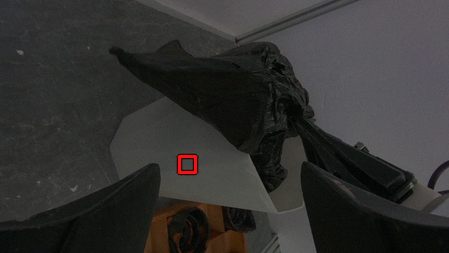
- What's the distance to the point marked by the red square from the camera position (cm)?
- About 29.9 cm
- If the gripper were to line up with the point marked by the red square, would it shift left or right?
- Left
